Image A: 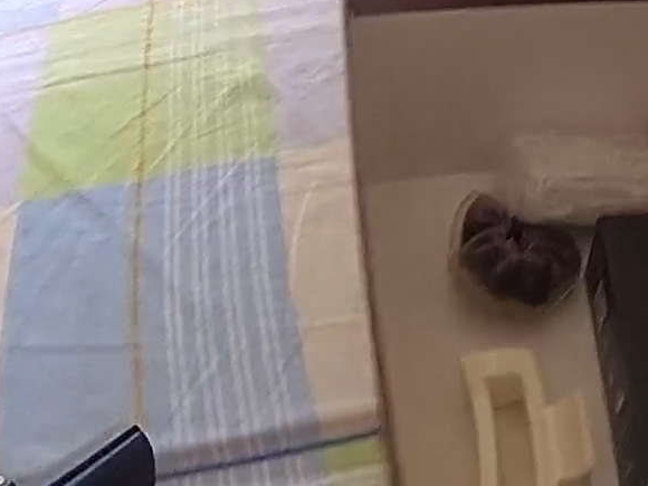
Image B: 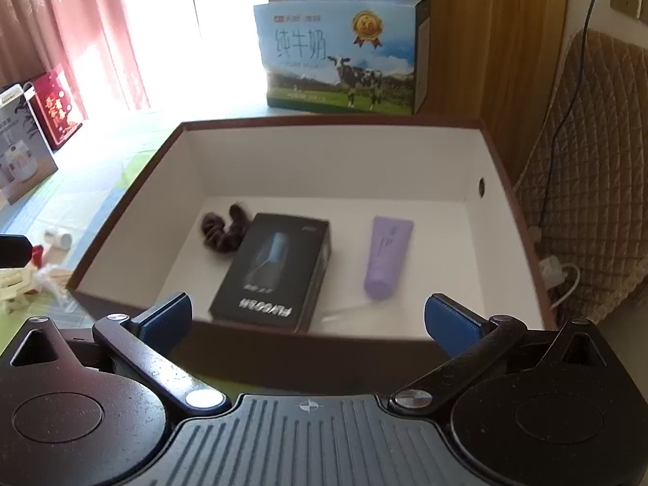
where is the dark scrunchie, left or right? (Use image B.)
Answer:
left
